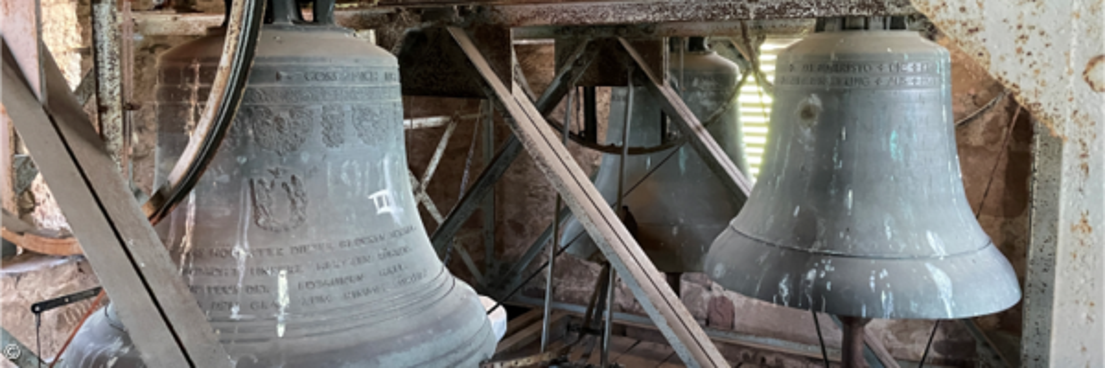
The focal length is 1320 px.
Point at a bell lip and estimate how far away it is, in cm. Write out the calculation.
Location: (866, 282)
Edges: (704, 267), (1017, 293)
Size in the image = sqrt((1017 - 704)**2 + (293 - 267)**2) = 314 px
True size ~ 102.4 cm
Distance = focal length * true size / size in the image = 1320 * 102.4 / 314 = 430.5 cm
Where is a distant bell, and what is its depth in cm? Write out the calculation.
Location: (864, 188)
Edges: (838, 34), (883, 317)
Size in the image = sqrt((883 - 838)**2 + (317 - 34)**2) = 287 px
True size ~ 95.9 cm
Distance = focal length * true size / size in the image = 1320 * 95.9 / 287 = 441.1 cm
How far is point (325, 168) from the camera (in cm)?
364.7
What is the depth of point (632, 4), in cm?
443.2
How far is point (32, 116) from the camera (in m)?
3.101
